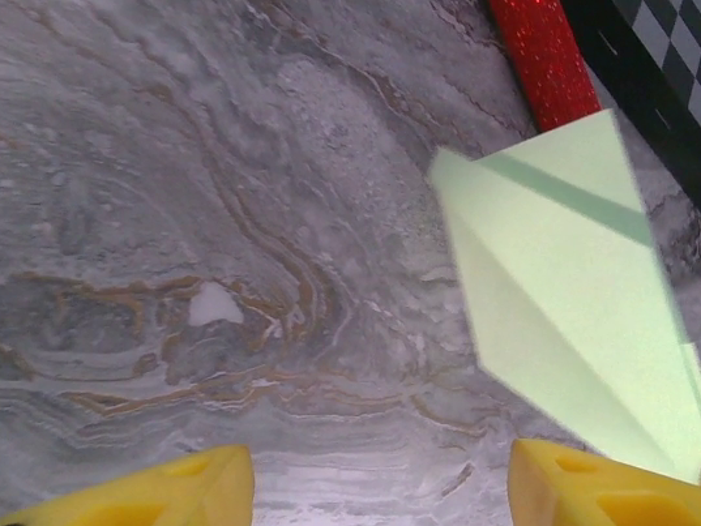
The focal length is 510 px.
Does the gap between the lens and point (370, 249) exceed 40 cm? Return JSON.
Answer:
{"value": false}
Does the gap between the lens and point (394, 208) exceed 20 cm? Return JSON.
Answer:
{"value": true}
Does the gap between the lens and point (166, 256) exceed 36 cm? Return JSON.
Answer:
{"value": false}
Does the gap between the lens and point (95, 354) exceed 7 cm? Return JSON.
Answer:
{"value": true}
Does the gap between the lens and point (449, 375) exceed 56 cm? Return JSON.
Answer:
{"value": false}
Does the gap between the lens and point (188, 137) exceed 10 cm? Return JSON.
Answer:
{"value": true}
